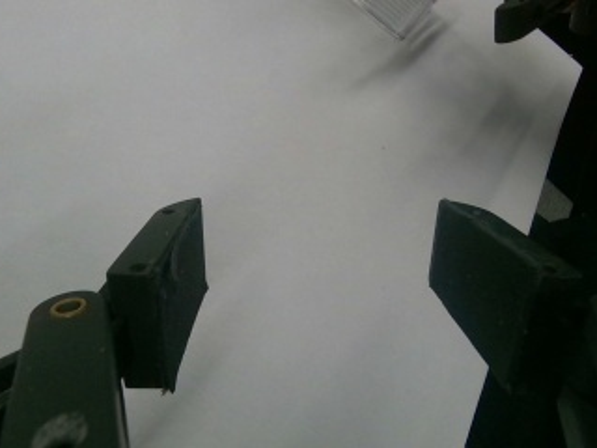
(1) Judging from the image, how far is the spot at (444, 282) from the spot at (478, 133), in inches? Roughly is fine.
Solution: 10 inches
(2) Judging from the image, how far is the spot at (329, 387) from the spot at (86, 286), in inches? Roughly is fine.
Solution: 4 inches
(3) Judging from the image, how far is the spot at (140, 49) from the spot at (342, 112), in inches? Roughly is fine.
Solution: 5 inches
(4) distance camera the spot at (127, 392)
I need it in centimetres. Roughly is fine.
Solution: 14 centimetres
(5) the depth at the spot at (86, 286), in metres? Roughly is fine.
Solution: 0.15 metres
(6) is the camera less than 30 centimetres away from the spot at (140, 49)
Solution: Yes
